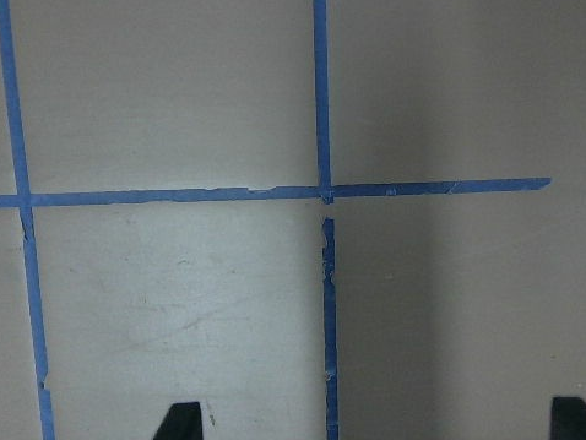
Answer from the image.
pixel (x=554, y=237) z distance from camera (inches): 18.3
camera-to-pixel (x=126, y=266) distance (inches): 18.8
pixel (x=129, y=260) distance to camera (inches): 18.7
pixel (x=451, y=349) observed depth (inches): 19.2
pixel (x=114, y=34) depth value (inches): 17.3
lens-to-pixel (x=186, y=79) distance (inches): 17.5
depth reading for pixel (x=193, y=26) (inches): 17.2
